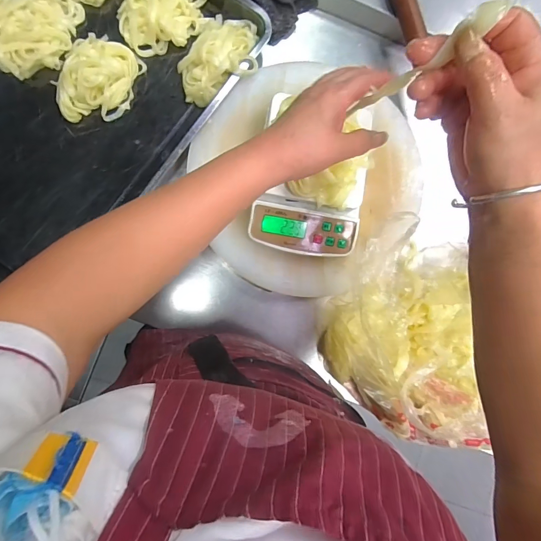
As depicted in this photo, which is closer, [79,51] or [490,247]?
[490,247]

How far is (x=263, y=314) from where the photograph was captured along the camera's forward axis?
0.593 m

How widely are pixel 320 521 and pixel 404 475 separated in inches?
2.98

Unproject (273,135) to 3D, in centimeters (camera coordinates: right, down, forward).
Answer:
(0.1, -11.5, 30.3)

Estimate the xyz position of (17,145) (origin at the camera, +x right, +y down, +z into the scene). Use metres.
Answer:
(-0.378, -0.188, 0.507)

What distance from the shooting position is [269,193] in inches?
20.07

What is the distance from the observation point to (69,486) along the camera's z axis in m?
0.143

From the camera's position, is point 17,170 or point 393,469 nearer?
point 393,469

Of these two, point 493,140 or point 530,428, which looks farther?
point 530,428

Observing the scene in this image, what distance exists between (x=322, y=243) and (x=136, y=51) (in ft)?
1.365

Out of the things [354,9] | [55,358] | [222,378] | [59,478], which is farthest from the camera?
[354,9]

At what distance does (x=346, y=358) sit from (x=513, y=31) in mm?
421

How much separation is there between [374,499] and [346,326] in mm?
346

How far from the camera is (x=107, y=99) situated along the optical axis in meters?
0.523

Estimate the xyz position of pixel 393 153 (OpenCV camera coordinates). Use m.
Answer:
(0.186, -0.180, 0.564)

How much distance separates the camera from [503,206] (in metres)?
0.263

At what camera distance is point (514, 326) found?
0.280m

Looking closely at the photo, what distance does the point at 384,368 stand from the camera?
0.500 metres

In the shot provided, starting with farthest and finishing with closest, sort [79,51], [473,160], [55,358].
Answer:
[79,51]
[473,160]
[55,358]

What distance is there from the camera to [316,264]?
0.552 meters

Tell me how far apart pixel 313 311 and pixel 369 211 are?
177 mm

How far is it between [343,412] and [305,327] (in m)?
0.221

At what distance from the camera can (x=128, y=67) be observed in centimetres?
52.4
